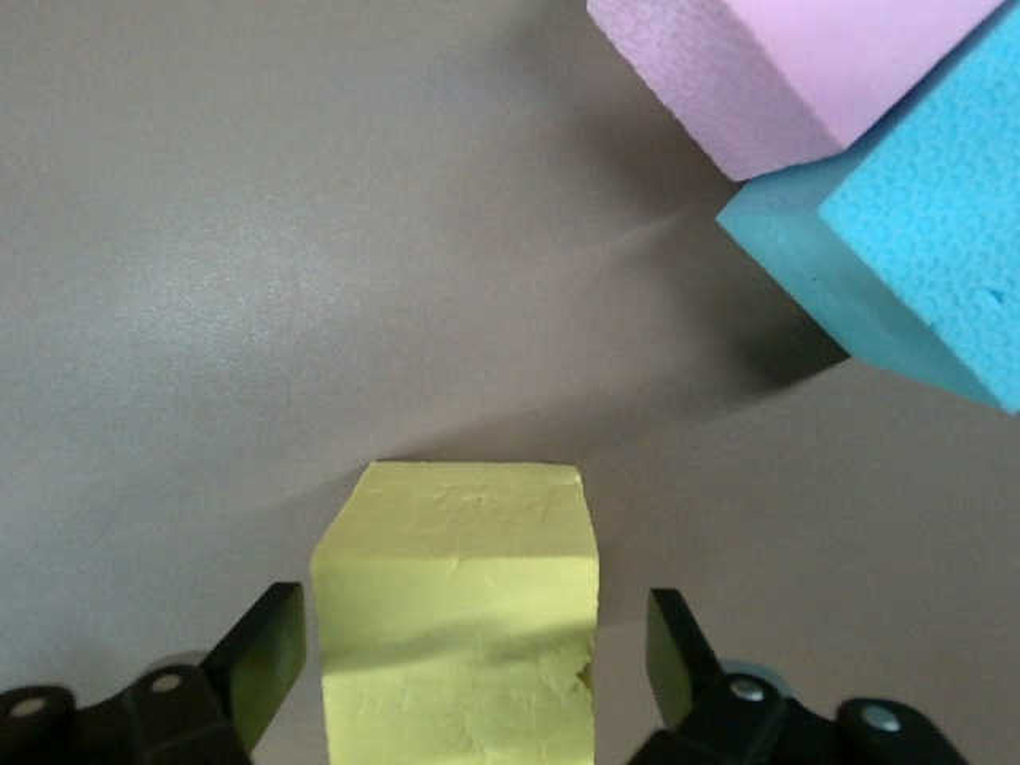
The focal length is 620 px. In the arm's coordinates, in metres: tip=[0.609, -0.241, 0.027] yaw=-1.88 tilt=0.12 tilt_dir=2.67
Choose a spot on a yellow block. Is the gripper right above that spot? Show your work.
Yellow block: at (455, 569)
Spot straight below the gripper: (476, 623)
Gap right in the image ≈ -0.002 m
Gap up in the image ≈ 0.030 m
Image right, in the arm's axes = (cos(yaw), sin(yaw)) = (cos(-1.88), sin(-1.88)) = (-0.304, -0.953)
Image up, in the arm's axes = (-sin(yaw), cos(yaw)) = (0.953, -0.304)
Move = gap right × image right + gap up × image up = -0.002 × (-0.304, -0.953) + 0.030 × (0.953, -0.304) = (0.029, -0.007) m
Target = tip + move = (0.609, -0.241) + (0.029, -0.007) = (0.638, -0.248) m
Length of the move = √(0.029² + (-0.007)²) = 0.030 m
Lined up (within 0.02 m)? 0.030 ≥ 0.02, so no
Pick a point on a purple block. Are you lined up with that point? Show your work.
Purple block: at (773, 83)
Spot straight below the gripper: (476, 623)
Gap right in the image ≈ 0.060 m
Gap up in the image ≈ 0.124 m
Image right, in the arm's axes = (cos(yaw), sin(yaw)) = (cos(-1.88), sin(-1.88)) = (-0.304, -0.953)
Image up, in the arm's axes = (-sin(yaw), cos(yaw)) = (0.953, -0.304)
Move = gap right × image right + gap up × image up = 0.060 × (-0.304, -0.953) + 0.124 × (0.953, -0.304) = (0.100, -0.095) m
Target = tip + move = (0.609, -0.241) + (0.100, -0.095) = (0.709, -0.336) m
Length of the move = √(0.100² + (-0.095)²) = 0.138 m
Lined up (within 0.02 m)? 0.138 ≥ 0.02, so no
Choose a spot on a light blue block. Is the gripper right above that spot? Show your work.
Light blue block: at (890, 238)
Spot straight below the gripper: (476, 623)
Gap right in the image ≈ 0.081 m
Gap up in the image ≈ 0.096 m
Image right, in the arm's axes = (cos(yaw), sin(yaw)) = (cos(-1.88), sin(-1.88)) = (-0.304, -0.953)
Image up, in the arm's axes = (-sin(yaw), cos(yaw)) = (0.953, -0.304)
Move = gap right × image right + gap up × image up = 0.081 × (-0.304, -0.953) + 0.096 × (0.953, -0.304) = (0.067, -0.106) m
Target = tip + move = (0.609, -0.241) + (0.067, -0.106) = (0.676, -0.347) m
Length of the move = √(0.067² + (-0.106)²) = 0.125 m
Lined up (within 0.02 m)? 0.125 ≥ 0.02, so no
